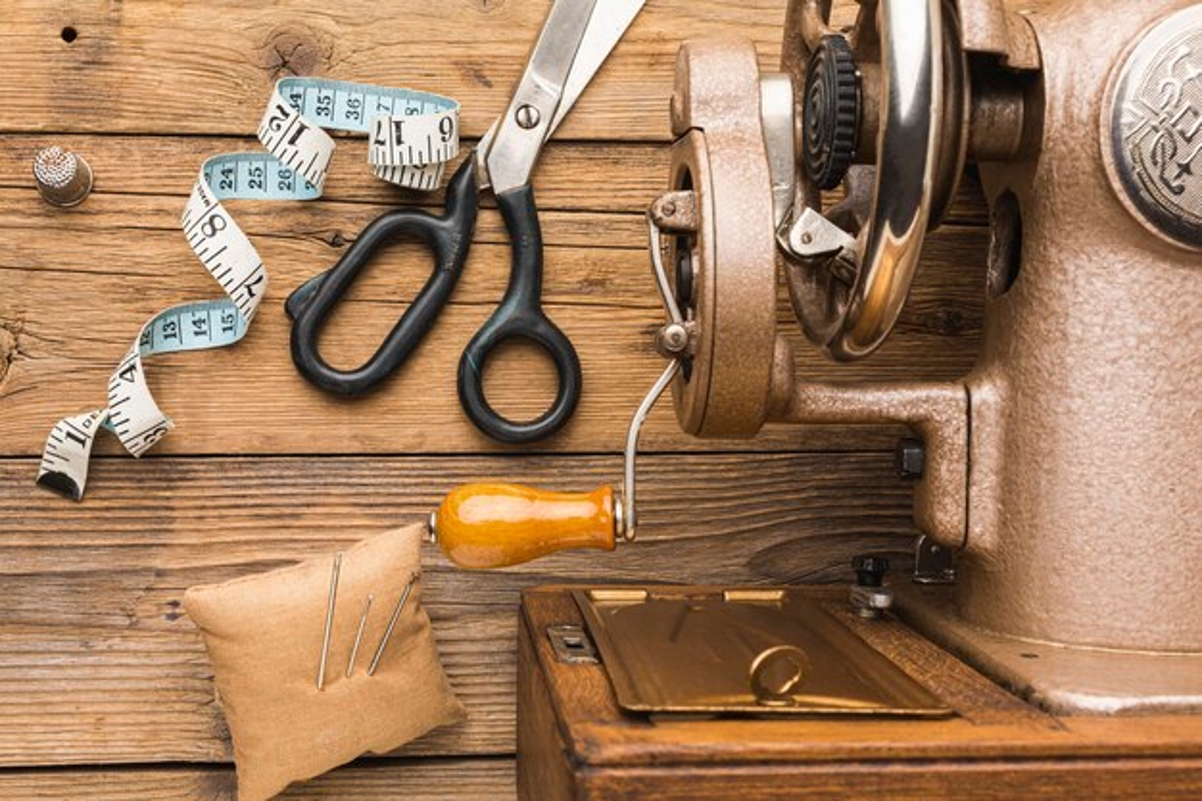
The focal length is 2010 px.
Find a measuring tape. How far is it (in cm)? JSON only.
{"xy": [235, 260], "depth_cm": 73.7}
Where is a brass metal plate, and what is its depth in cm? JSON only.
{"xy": [726, 654], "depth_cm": 65.2}
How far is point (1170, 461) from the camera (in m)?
0.64
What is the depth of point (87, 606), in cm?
75.9
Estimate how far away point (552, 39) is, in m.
0.76
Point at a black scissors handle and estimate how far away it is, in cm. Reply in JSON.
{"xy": [521, 327], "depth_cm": 75.5}
